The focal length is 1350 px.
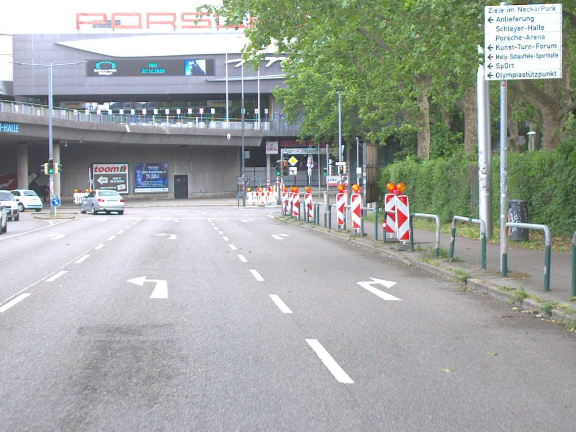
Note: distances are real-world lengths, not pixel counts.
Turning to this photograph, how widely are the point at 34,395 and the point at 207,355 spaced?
8.55ft

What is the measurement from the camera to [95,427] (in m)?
8.60

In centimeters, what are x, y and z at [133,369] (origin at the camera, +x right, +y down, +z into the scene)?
(-127, 126, 1116)

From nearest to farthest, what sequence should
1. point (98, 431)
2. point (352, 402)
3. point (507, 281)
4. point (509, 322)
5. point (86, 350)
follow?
point (98, 431)
point (352, 402)
point (86, 350)
point (509, 322)
point (507, 281)

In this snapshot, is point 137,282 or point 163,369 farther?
point 137,282

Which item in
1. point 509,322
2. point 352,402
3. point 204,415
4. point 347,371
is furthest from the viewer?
point 509,322

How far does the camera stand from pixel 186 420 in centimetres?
885

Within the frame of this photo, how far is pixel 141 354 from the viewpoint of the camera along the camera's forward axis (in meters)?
12.3

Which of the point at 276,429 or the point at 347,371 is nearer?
the point at 276,429

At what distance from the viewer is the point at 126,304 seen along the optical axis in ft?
57.8

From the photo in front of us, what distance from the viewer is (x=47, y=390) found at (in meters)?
10.0

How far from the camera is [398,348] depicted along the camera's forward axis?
13.0 metres

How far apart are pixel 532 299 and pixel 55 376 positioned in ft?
28.7

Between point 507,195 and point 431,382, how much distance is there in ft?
96.3

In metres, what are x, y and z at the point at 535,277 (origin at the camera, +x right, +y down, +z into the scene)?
(3.94, 0.98, 21.53)

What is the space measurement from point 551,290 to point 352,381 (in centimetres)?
893

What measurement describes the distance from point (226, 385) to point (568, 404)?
260cm

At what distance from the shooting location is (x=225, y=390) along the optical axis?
10192 millimetres

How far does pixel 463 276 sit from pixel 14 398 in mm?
14332

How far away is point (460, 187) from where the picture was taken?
152 feet

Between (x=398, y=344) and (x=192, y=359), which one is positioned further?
(x=398, y=344)

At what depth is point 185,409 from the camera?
9.24 meters

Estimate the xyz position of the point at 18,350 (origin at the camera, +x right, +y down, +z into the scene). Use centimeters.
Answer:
(-247, 123, 1241)
